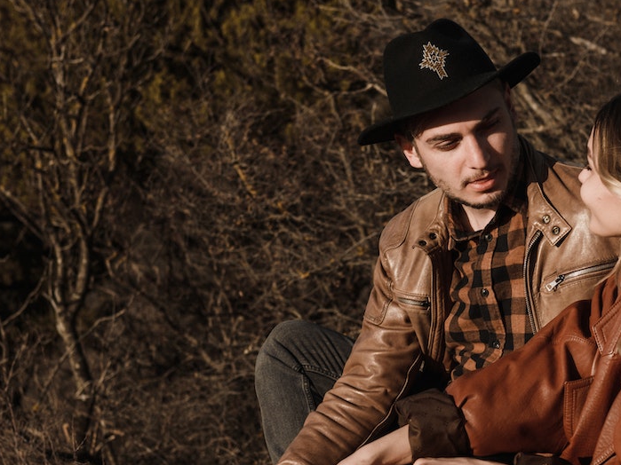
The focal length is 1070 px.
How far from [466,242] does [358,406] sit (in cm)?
53

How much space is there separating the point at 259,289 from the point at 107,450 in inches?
53.1

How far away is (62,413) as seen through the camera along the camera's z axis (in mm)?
6733

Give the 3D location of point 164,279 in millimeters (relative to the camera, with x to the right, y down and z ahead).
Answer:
(-941, 320, 7138)

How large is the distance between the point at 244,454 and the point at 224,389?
0.48m

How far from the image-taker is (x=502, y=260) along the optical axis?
9.30 feet

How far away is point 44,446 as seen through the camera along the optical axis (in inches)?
244

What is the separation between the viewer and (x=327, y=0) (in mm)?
7787

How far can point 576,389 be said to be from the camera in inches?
88.4

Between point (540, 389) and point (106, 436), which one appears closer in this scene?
point (540, 389)

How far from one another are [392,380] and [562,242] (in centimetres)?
57

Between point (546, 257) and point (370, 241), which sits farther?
point (370, 241)

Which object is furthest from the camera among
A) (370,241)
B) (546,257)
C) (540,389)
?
(370,241)

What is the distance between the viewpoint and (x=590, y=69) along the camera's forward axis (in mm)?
6621

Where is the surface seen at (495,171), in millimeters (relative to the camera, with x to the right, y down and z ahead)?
(476, -155, 2743)

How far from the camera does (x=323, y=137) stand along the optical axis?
662cm

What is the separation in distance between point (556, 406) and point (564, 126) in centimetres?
447

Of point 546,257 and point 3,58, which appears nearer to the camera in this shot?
point 546,257

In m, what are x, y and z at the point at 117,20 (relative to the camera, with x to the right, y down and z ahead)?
(-1.15, -1.27, 6.80)

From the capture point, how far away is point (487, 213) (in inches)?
111

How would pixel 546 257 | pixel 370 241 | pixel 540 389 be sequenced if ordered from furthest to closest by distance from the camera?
pixel 370 241 > pixel 546 257 > pixel 540 389

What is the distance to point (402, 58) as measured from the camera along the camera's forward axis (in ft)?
8.96

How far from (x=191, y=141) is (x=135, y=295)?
1.07m
